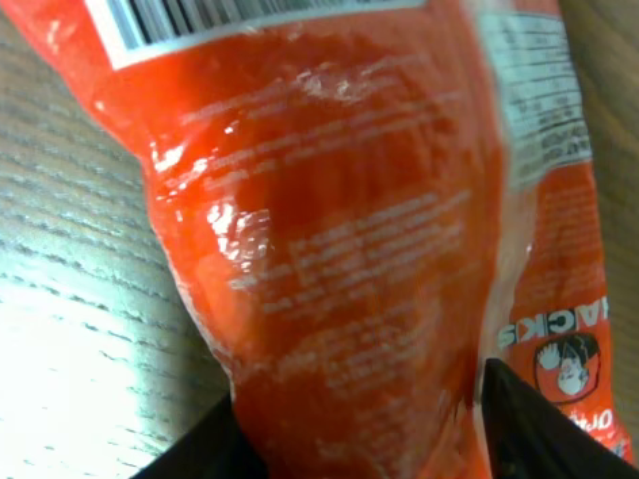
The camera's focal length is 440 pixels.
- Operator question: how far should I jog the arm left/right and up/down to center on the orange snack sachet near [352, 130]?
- 0.002m left / 0.059m up.
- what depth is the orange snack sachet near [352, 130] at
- 0.067m.
